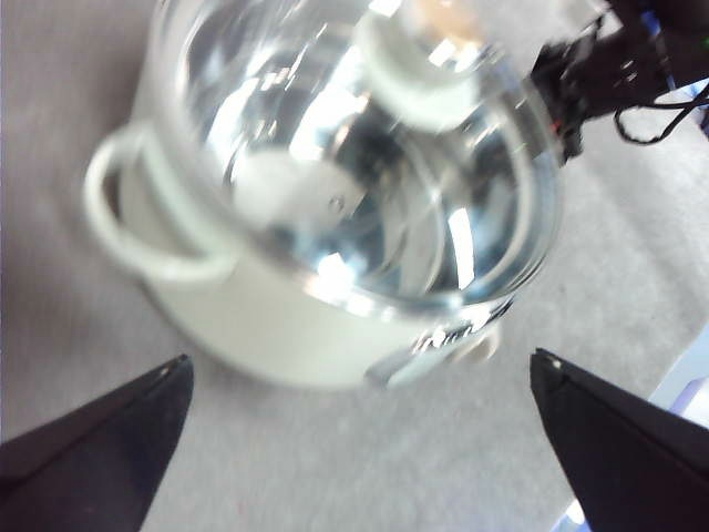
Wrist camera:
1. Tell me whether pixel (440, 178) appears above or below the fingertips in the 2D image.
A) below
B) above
B)
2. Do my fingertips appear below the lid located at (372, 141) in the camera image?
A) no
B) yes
B)
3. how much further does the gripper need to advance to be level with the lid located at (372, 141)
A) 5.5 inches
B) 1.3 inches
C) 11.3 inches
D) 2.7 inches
C)
